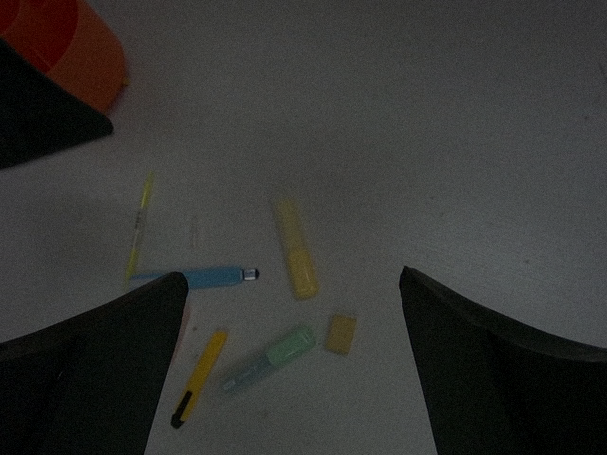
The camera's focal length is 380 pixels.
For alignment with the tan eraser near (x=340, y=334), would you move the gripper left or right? right
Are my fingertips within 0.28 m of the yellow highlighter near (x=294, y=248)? yes
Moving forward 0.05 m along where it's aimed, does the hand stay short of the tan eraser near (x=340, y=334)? yes
